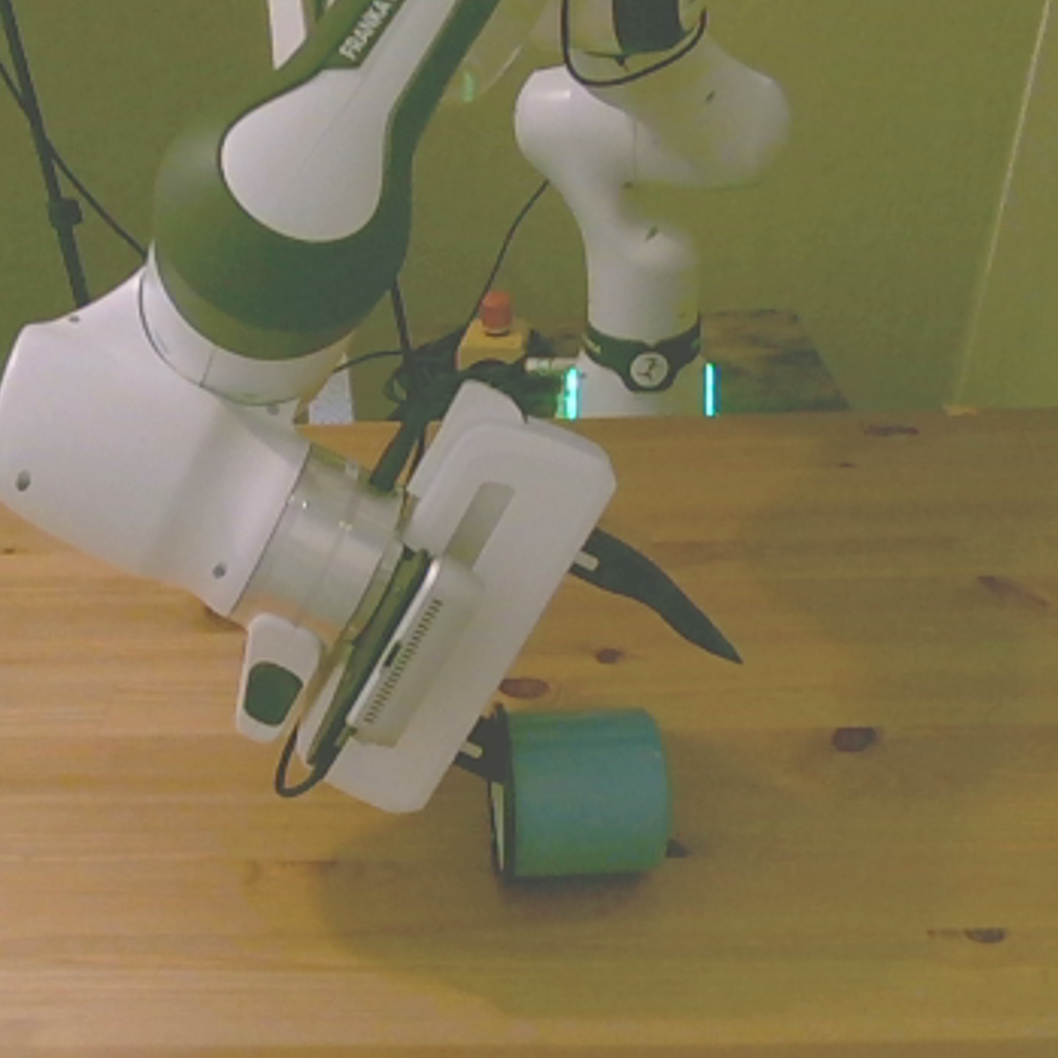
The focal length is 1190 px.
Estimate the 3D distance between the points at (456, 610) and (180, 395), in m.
0.152
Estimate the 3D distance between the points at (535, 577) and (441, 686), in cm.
6.8
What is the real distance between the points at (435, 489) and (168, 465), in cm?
11.2
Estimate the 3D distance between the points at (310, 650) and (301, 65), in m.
0.243
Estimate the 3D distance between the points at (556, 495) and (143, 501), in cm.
17.3
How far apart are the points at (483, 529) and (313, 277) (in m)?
0.138
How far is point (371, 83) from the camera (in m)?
0.492
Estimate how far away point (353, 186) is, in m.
0.453
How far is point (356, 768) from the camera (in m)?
0.557
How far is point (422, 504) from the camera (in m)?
0.514
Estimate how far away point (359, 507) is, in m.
0.505
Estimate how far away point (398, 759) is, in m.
0.557
